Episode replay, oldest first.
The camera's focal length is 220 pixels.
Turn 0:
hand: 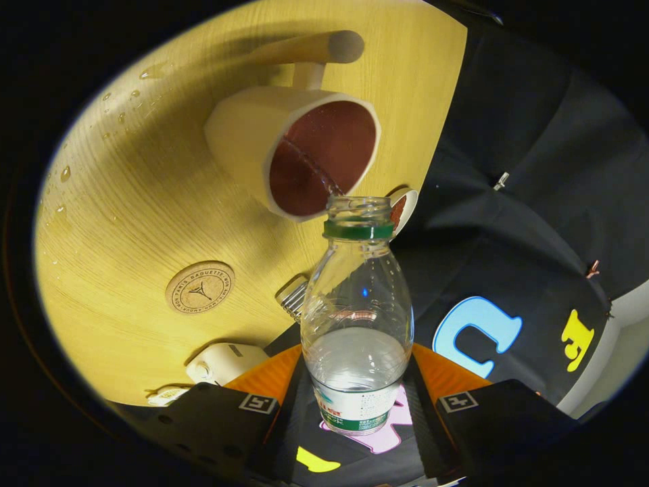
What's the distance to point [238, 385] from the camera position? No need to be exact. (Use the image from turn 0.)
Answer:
8 cm.
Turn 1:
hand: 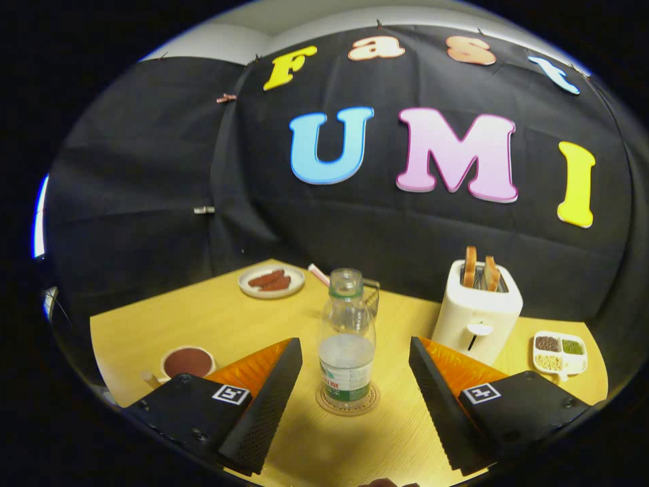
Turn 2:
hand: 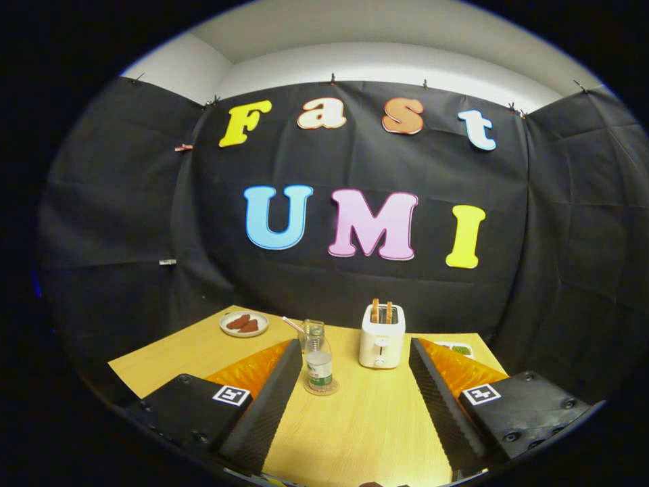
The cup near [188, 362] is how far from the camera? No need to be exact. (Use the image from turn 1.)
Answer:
23 cm.
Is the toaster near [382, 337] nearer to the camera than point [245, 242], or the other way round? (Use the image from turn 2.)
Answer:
The toaster near [382, 337].
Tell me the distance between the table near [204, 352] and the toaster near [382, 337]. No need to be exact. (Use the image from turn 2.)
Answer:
58 cm.
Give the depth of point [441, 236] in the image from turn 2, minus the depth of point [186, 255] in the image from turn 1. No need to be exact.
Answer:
-16 cm.
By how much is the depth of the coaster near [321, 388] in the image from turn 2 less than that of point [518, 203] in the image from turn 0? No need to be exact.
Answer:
21 cm.
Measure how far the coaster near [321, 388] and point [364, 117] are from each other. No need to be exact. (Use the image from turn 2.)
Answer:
117 cm.
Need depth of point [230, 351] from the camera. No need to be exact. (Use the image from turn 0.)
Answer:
33 cm.
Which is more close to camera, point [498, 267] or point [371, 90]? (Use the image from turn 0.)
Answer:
Point [371, 90].
